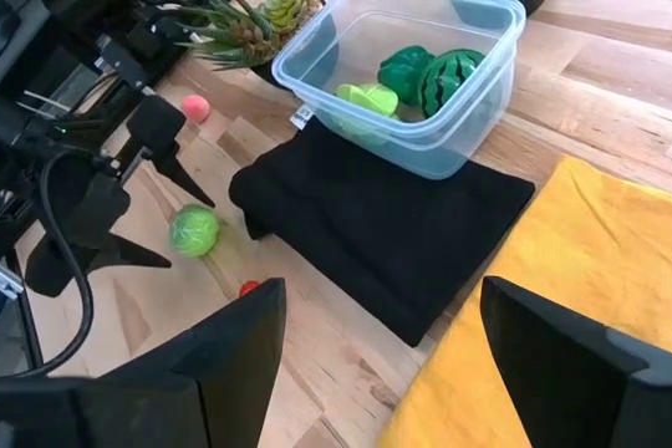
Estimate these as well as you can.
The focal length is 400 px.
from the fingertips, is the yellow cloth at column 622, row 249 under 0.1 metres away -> No
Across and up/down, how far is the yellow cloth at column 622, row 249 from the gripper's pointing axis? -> Right 0.154 metres, down 0.043 metres
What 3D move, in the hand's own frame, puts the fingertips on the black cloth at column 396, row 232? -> Right 0.024 metres, down 0.059 metres, forward 0.194 metres
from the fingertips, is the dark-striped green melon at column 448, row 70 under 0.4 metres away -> Yes
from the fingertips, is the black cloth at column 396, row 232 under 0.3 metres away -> Yes
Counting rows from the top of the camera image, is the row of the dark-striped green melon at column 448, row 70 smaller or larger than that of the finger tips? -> Smaller
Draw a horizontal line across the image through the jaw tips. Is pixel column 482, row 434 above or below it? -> Below
